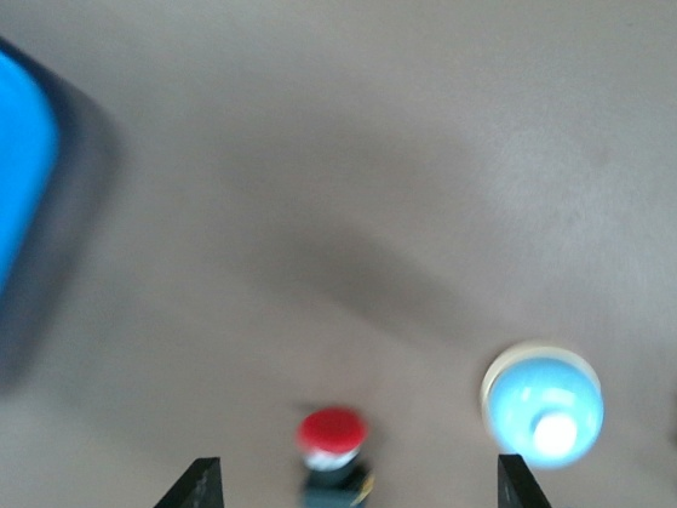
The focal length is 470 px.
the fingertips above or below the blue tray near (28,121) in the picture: below
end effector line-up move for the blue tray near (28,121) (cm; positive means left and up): (16, 13)
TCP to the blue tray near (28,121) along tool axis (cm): 8
